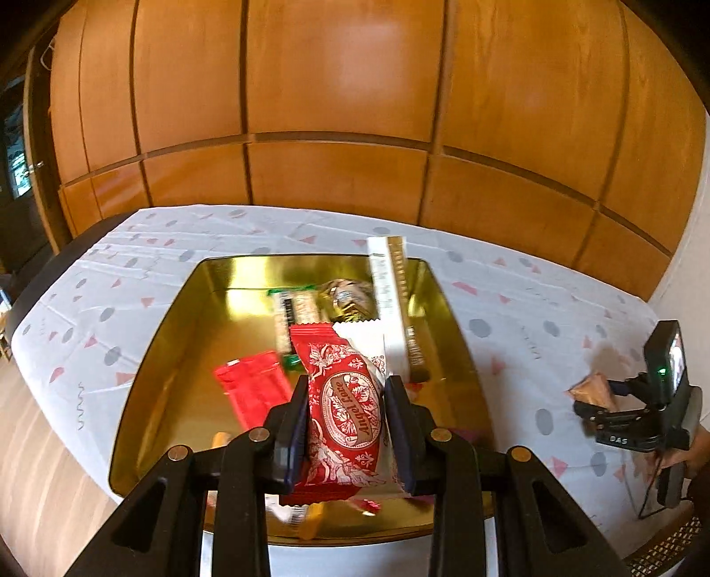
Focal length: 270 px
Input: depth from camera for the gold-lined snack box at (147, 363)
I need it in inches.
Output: 7.4 in
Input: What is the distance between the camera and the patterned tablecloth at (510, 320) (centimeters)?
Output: 32.7 cm
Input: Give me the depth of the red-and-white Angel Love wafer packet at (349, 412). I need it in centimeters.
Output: 9.6 cm
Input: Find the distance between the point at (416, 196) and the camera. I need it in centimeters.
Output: 48.6 cm
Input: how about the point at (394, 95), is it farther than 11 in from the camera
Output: yes
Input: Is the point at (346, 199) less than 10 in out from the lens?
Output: no
